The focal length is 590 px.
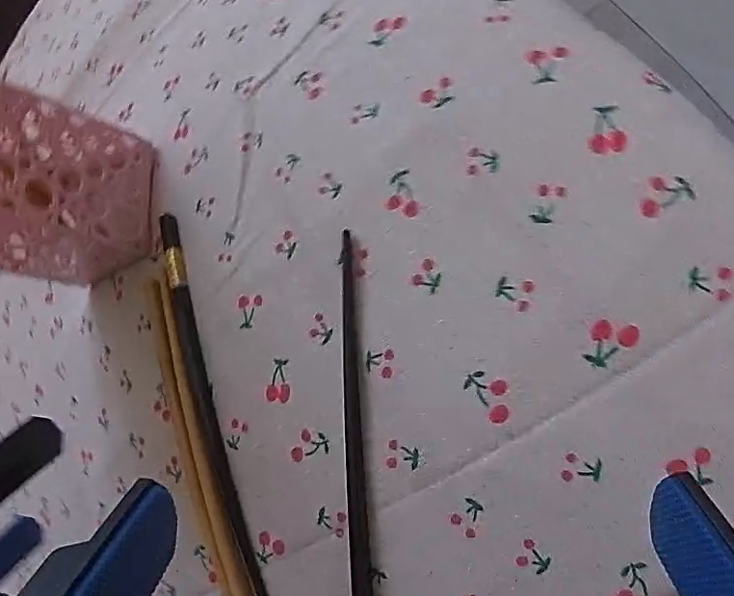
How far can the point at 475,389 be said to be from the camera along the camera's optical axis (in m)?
0.186

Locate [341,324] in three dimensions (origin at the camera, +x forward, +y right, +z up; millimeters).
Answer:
(216, -9, -10)

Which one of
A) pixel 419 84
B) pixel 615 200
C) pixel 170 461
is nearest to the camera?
pixel 615 200

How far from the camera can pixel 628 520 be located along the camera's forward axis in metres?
0.152

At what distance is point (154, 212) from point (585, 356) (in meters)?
0.228

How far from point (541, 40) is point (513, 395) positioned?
0.124 metres

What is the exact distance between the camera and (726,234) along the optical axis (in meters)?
0.149

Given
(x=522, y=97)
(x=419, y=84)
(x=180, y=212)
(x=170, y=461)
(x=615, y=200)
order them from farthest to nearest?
1. (x=180, y=212)
2. (x=170, y=461)
3. (x=419, y=84)
4. (x=522, y=97)
5. (x=615, y=200)

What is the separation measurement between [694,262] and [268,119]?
18.9 cm

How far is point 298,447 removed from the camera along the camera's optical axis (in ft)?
0.728

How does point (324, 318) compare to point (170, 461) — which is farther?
point (170, 461)

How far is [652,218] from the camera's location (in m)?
0.162

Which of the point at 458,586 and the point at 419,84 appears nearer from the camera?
the point at 458,586

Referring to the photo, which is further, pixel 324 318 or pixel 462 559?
pixel 324 318

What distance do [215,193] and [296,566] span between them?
170mm

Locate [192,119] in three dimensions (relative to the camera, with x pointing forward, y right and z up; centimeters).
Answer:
(29.5, -9.3, 9.4)

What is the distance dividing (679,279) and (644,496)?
0.064 m

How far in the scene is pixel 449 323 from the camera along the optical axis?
19.5 centimetres

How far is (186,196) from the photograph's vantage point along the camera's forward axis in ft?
0.934

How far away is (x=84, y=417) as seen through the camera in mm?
311

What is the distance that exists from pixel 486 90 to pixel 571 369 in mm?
102

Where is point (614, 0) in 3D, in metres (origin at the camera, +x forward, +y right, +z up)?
(0.444, 0.212, 0.266)

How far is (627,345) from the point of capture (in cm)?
16.1
